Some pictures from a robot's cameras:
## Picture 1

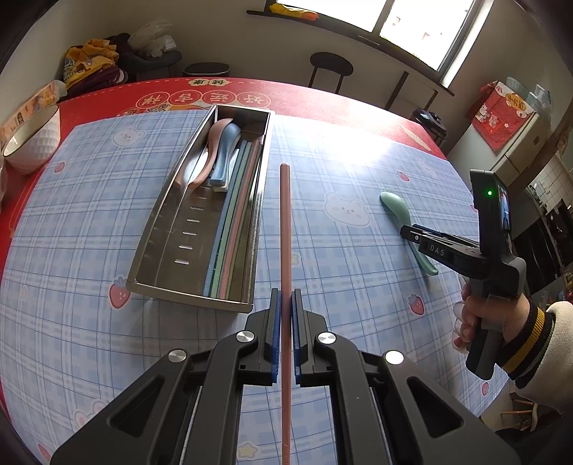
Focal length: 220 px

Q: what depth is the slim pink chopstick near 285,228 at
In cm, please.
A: About 13.6 centimeters
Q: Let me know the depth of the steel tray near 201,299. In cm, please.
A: About 14.1 centimeters
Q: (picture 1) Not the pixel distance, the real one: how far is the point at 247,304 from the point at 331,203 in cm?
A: About 17.9 centimeters
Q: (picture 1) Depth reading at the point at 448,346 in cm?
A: About 20.5 centimeters
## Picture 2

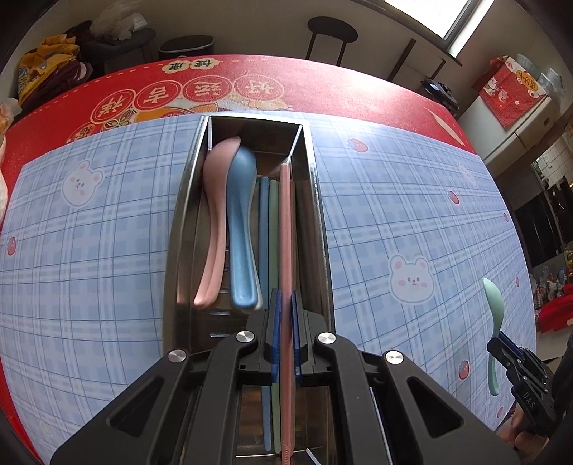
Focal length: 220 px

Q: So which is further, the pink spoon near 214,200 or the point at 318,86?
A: The point at 318,86
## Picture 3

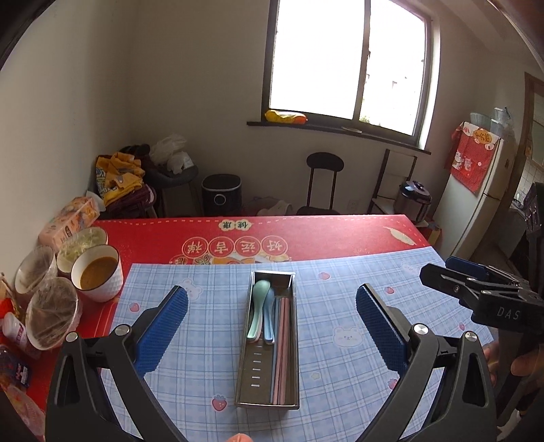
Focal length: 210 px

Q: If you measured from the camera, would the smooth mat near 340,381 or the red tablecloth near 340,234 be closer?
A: The smooth mat
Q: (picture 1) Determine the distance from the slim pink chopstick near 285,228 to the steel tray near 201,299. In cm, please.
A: About 7.6 centimeters
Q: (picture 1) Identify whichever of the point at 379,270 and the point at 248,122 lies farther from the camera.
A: The point at 248,122
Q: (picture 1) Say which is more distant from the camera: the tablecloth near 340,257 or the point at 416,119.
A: The point at 416,119
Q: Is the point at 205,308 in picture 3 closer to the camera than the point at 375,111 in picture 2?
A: No
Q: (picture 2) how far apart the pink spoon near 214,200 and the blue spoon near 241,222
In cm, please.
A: About 2.7 centimeters
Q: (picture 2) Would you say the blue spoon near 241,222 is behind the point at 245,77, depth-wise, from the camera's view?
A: No
